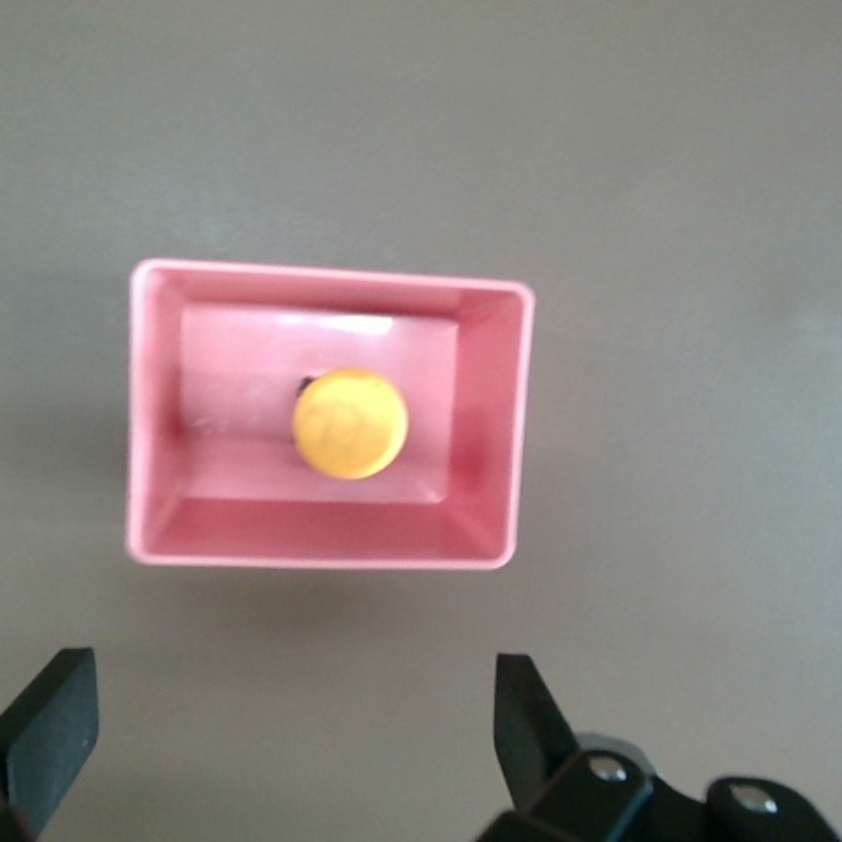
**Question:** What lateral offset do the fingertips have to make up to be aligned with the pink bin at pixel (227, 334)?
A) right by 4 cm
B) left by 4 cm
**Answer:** B

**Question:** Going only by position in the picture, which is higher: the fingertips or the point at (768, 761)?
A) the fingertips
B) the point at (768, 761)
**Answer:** A

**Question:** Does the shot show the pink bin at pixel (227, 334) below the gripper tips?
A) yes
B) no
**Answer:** B

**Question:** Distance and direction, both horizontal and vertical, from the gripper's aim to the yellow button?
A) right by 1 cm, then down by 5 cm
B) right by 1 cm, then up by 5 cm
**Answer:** B

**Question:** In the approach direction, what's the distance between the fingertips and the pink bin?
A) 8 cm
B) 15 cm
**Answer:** B

